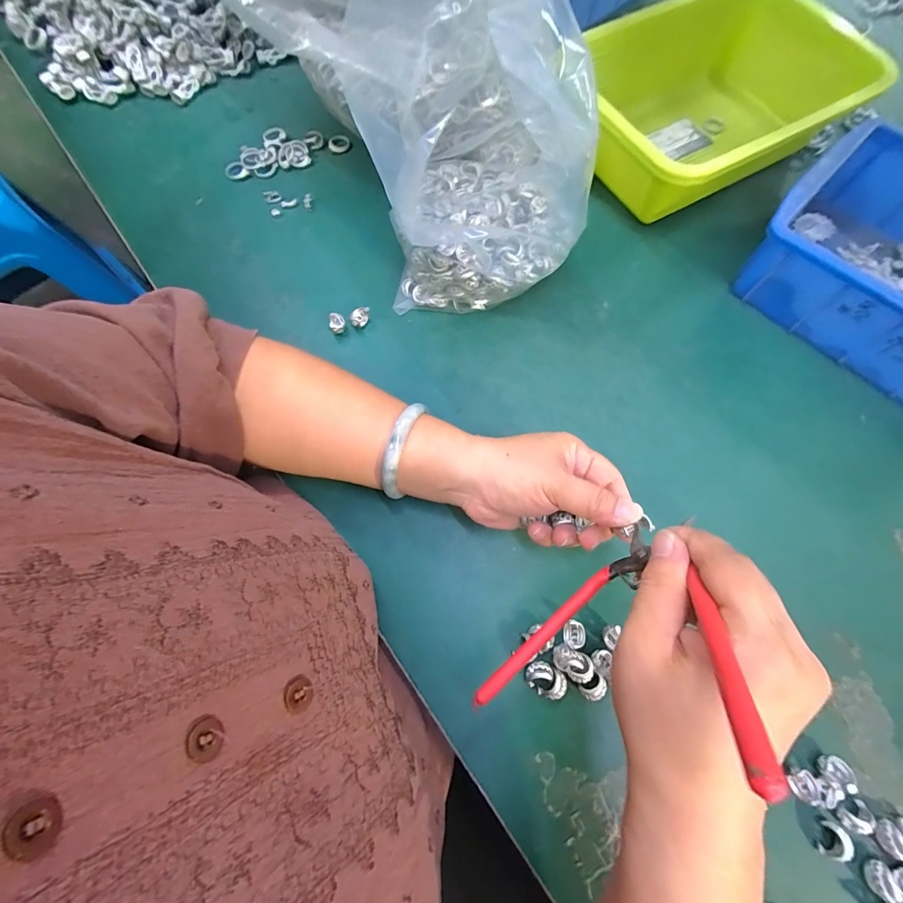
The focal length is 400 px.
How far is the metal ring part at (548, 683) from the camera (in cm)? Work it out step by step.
Edge pixels: (526, 667), (565, 694)
Physical span: about 3.1 cm
Span in pixels = sqrt((565 - 526)^2 + (694 - 667)^2) = 47 px
Depth = focal length * physical span / span in pixels = 400 * 3.1 / 47 = 26.4 cm
